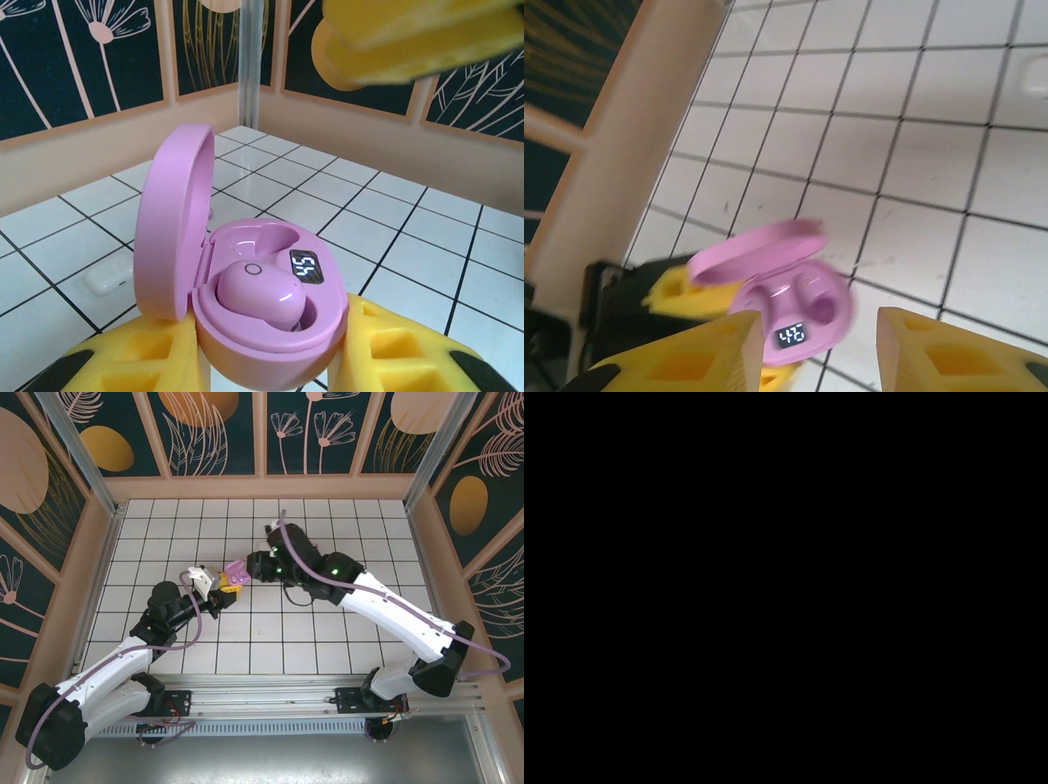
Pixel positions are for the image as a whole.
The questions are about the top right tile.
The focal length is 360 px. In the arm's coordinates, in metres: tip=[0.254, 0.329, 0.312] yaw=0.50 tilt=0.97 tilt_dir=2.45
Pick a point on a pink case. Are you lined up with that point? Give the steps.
Pink case: pixel (792, 314)
Where the gripper would land, going straight down: (970, 341)
Error right in the picture ≈ -0.038 m
Error up in the picture ≈ 0.009 m
Picture right, in the arm's axes = (cos(yaw), sin(yaw)) = (cos(0.50), sin(0.50)) = (0.878, 0.479)
Picture up, in the arm's axes = (-sin(yaw), cos(yaw)) = (-0.479, 0.878)
Move = error right × picture right + error up × picture up = -0.038 × (0.878, 0.479) + 0.009 × (-0.479, 0.878) = (-0.038, -0.010) m
New position = tip + move = (0.254, 0.329) + (-0.038, -0.010) = (0.216, 0.319) m
Length of the move = √((-0.038)² + (-0.010)²) = 0.039 m
Lined up (within 0.02 m)? 0.039 ≥ 0.02, so no
